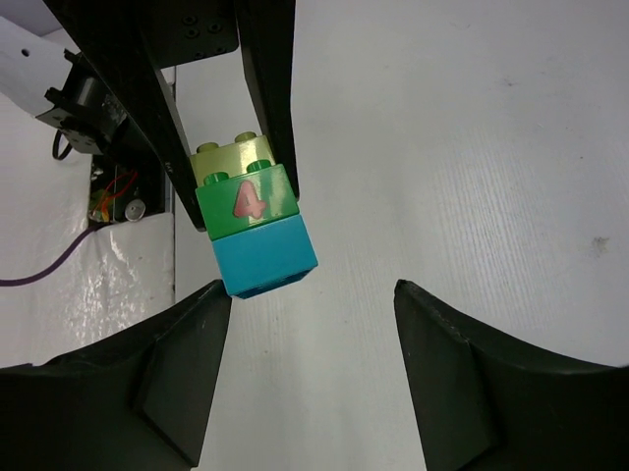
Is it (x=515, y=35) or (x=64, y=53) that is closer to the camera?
(x=64, y=53)

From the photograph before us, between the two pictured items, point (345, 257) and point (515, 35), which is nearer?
point (345, 257)

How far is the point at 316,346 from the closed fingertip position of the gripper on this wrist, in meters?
0.257

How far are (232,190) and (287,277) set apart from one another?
3.5 cm

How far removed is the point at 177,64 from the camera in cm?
17.3

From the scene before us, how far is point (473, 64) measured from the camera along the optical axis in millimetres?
438

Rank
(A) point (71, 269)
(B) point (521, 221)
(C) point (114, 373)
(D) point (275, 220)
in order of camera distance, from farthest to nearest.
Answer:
(A) point (71, 269) → (B) point (521, 221) → (D) point (275, 220) → (C) point (114, 373)

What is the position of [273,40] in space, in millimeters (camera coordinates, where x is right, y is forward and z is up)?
(-13, 131, 66)

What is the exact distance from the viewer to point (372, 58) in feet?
1.561

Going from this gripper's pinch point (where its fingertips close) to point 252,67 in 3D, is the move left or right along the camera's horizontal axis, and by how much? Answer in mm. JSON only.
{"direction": "left", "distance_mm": 21}

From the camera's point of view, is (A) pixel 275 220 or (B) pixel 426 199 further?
(B) pixel 426 199

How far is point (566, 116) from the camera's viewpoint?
393mm

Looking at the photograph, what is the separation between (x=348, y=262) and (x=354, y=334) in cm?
7.3

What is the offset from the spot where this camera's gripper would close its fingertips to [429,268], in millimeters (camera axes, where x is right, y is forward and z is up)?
(118, 234, -13)

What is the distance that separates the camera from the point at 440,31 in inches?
18.19

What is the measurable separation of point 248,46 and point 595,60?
17.07 inches

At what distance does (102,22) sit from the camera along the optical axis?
0.112 meters

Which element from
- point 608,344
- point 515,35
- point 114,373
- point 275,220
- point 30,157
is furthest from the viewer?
point 30,157

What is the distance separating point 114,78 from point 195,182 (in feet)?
0.142

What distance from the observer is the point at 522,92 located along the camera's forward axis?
1.355 feet

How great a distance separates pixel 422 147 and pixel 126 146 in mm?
352

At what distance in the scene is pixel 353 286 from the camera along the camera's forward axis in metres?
0.398

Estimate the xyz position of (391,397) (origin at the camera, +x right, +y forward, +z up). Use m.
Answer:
(0.075, 0.357, -0.152)

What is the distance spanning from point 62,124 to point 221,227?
371 millimetres

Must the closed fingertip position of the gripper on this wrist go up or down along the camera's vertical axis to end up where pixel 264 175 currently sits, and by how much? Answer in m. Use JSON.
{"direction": "up", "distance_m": 0.041}

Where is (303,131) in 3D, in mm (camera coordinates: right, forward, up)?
(-10, 469, 124)

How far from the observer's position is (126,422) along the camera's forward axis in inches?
2.75
